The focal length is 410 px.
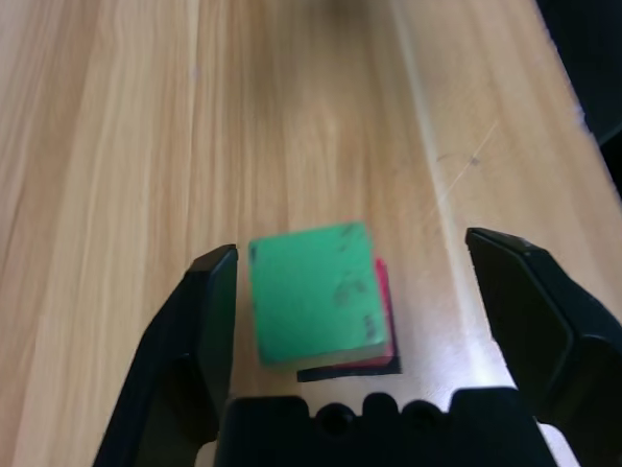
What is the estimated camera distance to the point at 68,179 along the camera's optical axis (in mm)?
245

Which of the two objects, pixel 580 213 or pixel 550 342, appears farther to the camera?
pixel 580 213

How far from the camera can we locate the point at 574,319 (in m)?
0.079

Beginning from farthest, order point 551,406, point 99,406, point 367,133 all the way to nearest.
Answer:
point 367,133 > point 99,406 > point 551,406

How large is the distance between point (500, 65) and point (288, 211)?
0.520ft

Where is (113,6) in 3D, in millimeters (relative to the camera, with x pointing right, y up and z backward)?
(-146, 168, -300)

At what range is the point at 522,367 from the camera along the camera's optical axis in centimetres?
9.6

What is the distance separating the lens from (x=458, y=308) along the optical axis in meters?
0.201

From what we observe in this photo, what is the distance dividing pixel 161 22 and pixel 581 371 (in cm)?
31.6

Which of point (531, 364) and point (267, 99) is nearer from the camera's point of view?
point (531, 364)

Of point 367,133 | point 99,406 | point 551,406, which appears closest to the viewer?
point 551,406

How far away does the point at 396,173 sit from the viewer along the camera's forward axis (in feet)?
0.760

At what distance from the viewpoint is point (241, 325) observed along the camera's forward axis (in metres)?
0.207

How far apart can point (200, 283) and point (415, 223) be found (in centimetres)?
15.0

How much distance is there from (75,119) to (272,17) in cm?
14.8

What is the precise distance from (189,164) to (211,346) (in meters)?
0.177

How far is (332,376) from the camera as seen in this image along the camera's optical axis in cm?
19.2

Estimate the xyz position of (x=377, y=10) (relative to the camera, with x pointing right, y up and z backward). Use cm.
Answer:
(4.4, 14.9, -27.6)

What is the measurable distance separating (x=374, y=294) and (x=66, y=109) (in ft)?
0.796

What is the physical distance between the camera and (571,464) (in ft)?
0.569

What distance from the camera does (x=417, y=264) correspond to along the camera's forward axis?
0.212 m

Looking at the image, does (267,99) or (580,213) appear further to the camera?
(267,99)

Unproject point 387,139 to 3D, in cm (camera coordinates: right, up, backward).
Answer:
(4.4, 5.4, -24.0)
